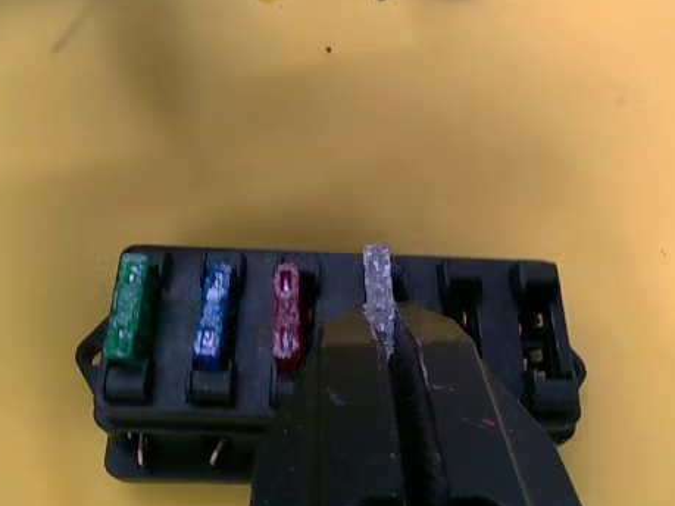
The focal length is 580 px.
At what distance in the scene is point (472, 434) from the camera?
64 millimetres

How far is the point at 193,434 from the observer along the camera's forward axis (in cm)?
10.8

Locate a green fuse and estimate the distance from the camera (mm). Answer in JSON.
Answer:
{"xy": [131, 311], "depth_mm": 110}

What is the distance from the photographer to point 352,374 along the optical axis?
2.80 inches

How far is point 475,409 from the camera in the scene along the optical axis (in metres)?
0.067

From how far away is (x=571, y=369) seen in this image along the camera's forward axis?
112mm

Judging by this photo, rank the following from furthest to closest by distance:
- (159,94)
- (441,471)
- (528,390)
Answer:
(159,94), (528,390), (441,471)

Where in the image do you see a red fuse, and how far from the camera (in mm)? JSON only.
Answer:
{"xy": [287, 311], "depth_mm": 111}

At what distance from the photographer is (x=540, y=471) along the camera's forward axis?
61 mm

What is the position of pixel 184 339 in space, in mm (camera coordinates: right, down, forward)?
(-30, 17, 112)

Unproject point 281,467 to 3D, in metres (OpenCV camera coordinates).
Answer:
(-0.006, 0.023, 0.062)

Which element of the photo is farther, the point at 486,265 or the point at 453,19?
the point at 453,19

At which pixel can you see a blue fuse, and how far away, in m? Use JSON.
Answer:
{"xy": [212, 314], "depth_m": 0.111}

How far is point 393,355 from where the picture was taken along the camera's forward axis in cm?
9.0

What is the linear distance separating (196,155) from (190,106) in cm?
1.7

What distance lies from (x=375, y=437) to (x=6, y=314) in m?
0.104

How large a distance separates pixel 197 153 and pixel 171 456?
7.8 cm

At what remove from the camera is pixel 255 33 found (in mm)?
175

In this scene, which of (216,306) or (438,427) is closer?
(438,427)
